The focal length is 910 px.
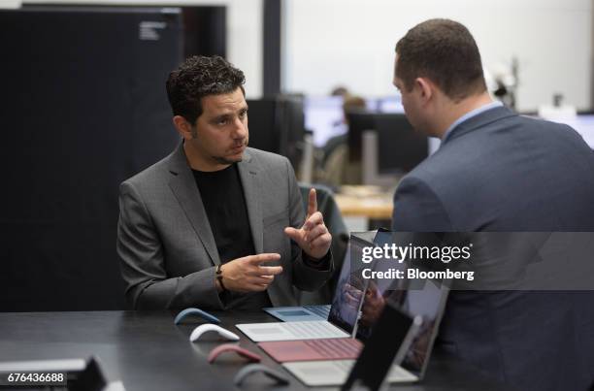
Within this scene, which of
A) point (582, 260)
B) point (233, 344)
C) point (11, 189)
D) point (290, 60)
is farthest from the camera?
point (290, 60)

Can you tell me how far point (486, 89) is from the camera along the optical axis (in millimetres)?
2275

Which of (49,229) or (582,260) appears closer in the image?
(582,260)

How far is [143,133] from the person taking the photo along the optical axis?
3.45 m

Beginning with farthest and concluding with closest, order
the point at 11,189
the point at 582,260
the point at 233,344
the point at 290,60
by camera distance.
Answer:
1. the point at 290,60
2. the point at 11,189
3. the point at 582,260
4. the point at 233,344

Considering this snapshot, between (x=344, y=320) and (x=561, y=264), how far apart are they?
52 centimetres

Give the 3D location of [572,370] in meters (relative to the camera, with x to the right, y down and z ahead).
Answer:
(0.61, 0.39, 2.01)

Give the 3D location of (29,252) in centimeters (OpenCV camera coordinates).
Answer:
(-102, 22, 345)

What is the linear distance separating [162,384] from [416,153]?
5.22 metres

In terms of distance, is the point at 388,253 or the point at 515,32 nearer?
the point at 388,253

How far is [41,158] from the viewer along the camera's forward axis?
11.2 ft

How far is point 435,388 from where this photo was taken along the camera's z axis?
5.06 feet

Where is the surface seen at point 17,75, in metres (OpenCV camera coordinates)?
(-1.04, -0.45, 3.38)

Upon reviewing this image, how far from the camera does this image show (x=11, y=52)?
11.0 ft

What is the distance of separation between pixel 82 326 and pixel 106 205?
146 centimetres

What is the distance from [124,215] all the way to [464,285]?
105cm

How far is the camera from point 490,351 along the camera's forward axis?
6.35 feet

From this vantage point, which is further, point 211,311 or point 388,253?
point 211,311

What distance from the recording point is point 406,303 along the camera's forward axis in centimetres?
166

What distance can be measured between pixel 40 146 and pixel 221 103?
113 cm

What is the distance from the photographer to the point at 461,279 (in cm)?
200

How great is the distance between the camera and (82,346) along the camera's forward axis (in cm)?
185

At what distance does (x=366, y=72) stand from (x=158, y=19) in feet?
22.1
